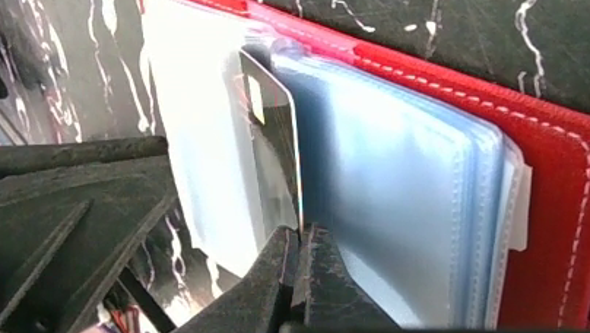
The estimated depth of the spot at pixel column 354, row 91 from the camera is 0.13 m.
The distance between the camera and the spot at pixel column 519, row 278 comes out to 0.12 m.
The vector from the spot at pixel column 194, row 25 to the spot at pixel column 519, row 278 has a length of 0.11 m.
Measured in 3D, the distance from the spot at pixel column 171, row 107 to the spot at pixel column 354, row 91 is 0.09 m.
